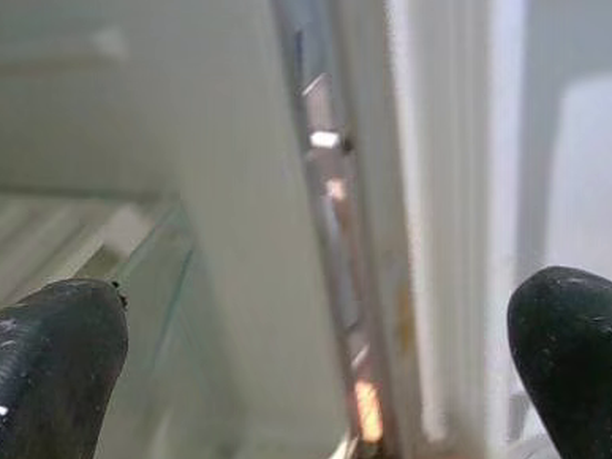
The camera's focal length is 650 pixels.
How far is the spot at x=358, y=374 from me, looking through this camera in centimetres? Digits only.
45.0
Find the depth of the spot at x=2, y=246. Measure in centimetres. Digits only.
32.7
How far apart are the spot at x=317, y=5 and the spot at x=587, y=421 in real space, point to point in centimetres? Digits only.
25.9
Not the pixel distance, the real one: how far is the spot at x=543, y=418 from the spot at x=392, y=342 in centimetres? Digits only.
32.9
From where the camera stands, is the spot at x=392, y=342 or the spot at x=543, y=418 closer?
spot at x=543, y=418
